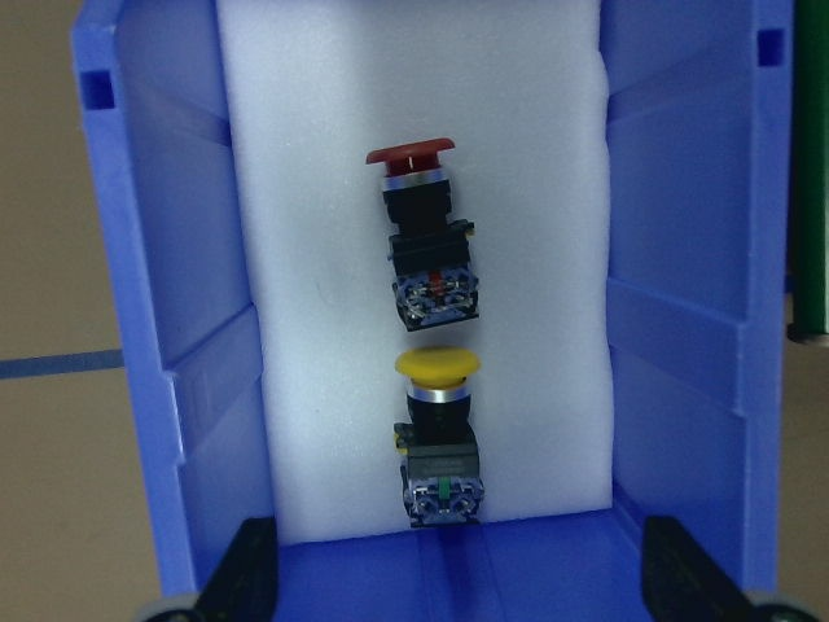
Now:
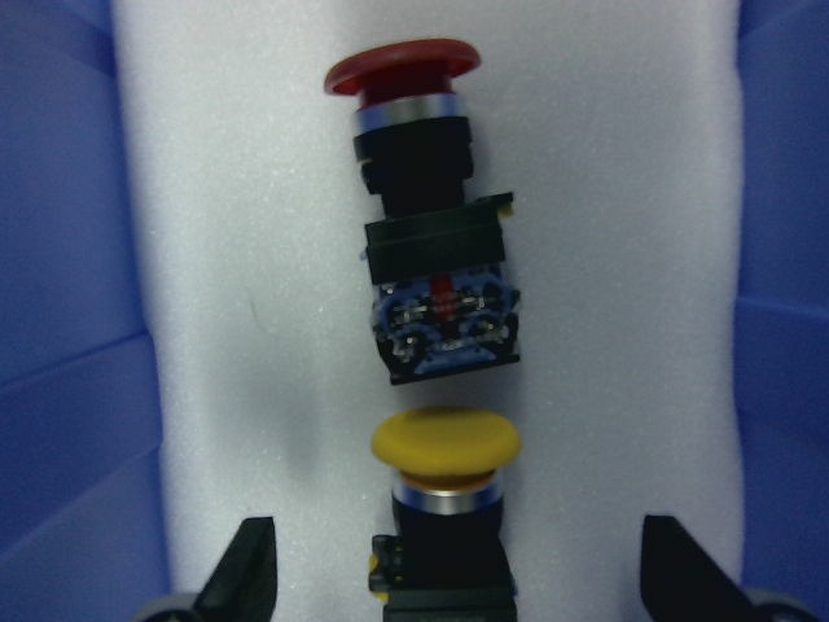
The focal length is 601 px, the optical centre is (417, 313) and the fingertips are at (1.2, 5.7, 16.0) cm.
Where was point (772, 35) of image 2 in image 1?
[626, 124]
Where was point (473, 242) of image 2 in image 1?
[452, 251]
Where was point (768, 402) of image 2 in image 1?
[626, 340]
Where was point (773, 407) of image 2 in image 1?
[624, 342]
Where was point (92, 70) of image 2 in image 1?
[222, 147]
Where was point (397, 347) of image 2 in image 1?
[410, 310]
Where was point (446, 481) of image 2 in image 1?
[438, 385]
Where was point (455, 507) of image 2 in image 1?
[444, 399]
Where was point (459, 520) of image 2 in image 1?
[446, 406]
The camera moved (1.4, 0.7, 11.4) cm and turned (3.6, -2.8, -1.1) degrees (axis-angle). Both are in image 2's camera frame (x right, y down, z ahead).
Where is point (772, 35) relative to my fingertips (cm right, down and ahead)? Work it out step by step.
Match in image 1: (626, 124)
Lens distortion: small
With the camera's turn undone = (626, 124) rotated by (-3.6, 2.8, 1.1) degrees = (659, 166)
Shift in y = 166 − 35 = 131 px
Pixels from centre = 166 − 313 = -147 px
Depth = (focal length × move down − pixels from centre × move ahead) ÷ shift = (601 × 0.7 − (-147) × 11.4) ÷ 131 = (420.7 − (-1675.8)) ÷ 131 = 2096.5 ÷ 131 = 16.0 cm
Right of the camera = (x − centre x) × depth ÷ focal length = (772 − 417) × 16.0 ÷ 601 = 9.5 cm
Down from the camera = (y − centre y) × depth ÷ focal length = (35 − 313) × 16.0 ÷ 601 = -7.4 cm
From the fingertips = (right, down, depth) − fingertips = (9.5, -7.4, 16.0) − (1.2, 5.7, 16.0) = (8.3, -13.1, 0.0) cm
Is that point where the fingertips would close? no
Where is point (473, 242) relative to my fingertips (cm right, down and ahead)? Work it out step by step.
Match in image 1: (452, 251)
Lens distortion: small
With the camera's turn undone = (452, 251) rotated by (-3.6, 2.8, 1.1) degrees = (482, 290)
Shift in y = 290 − 242 = 48 px
Pixels from centre = 290 − 313 = -23 px
Depth = (focal length × move down − pixels from centre × move ahead) ÷ shift = (601 × 0.7 − (-23) × 11.4) ÷ 48 = (420.7 − (-262.2)) ÷ 48 = 682.9 ÷ 48 = 14.2 cm
Right of the camera = (x − centre x) × depth ÷ focal length = (473 − 417) × 14.2 ÷ 601 = 1.3 cm
Down from the camera = (y − centre y) × depth ÷ focal length = (242 − 313) × 14.2 ÷ 601 = -1.7 cm
From the fingertips = (right, down, depth) − fingertips = (1.3, -1.7, 14.2) − (1.2, 5.7, 16.0) = (0.1, -7.4, -1.8) cm
Is that point where the fingertips would close? no
